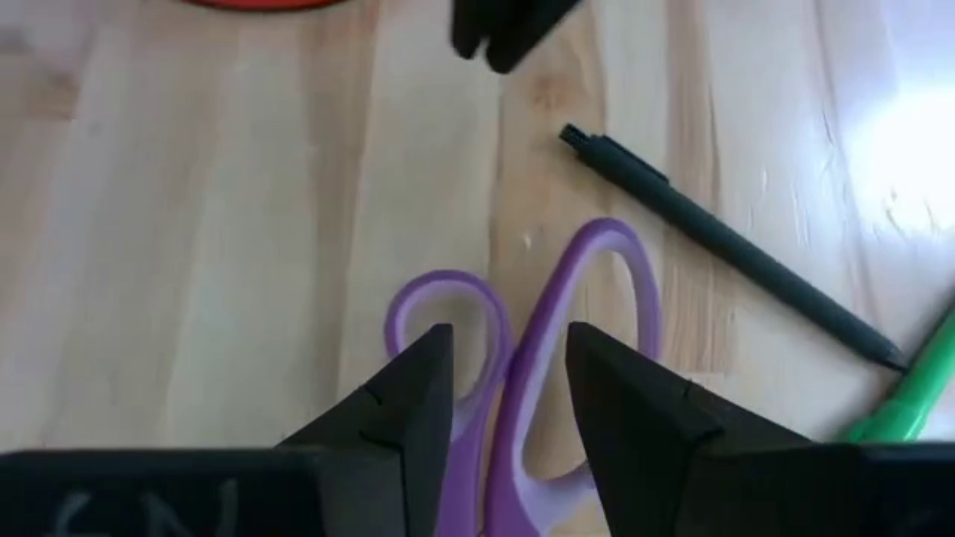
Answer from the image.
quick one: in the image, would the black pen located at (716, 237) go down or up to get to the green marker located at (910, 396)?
Down

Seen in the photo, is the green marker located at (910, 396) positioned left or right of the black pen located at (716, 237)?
Right

